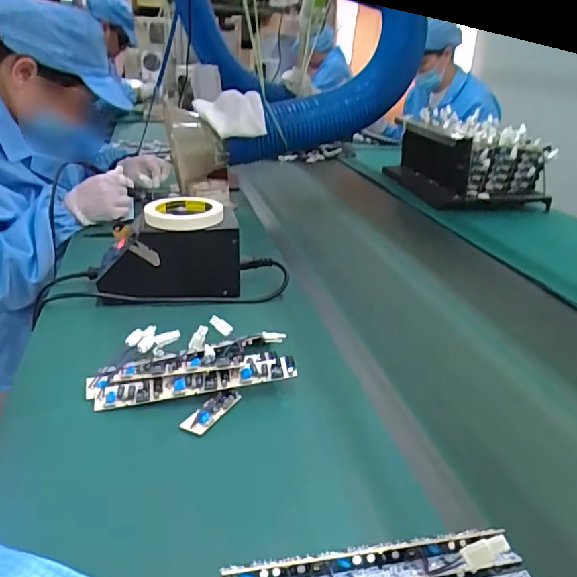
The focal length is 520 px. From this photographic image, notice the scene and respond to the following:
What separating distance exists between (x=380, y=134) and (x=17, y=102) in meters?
1.358

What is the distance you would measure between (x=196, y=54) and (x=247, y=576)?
1.394m

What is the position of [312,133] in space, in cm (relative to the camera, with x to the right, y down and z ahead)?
(5.6, -35.2, 117.6)

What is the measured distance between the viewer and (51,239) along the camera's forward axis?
954 millimetres

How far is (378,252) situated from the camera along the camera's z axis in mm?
922

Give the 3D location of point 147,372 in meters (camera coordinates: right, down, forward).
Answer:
(-0.135, 0.081, 0.498)

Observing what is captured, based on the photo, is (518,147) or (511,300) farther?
(518,147)

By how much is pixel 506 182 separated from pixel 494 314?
597 mm

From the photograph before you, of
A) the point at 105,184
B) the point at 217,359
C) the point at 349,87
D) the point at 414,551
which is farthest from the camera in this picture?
the point at 349,87

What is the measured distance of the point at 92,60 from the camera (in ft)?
3.464

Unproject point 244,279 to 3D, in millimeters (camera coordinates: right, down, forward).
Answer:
(-62, -13, 735)

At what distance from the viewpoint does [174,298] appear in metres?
0.690

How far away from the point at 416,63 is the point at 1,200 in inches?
37.05

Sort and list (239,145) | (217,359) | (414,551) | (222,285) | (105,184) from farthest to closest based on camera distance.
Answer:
(239,145)
(105,184)
(222,285)
(217,359)
(414,551)

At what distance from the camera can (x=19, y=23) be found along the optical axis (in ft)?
3.328

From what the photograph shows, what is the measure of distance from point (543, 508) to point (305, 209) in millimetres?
833

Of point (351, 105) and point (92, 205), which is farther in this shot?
point (351, 105)

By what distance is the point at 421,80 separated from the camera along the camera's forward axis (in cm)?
185.3

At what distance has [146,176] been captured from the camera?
3.680 ft

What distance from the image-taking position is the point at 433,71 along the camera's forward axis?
184.8cm

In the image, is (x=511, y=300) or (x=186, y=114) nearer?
(x=511, y=300)

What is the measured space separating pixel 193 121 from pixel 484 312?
718 mm

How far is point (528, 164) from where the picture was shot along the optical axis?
1196 mm
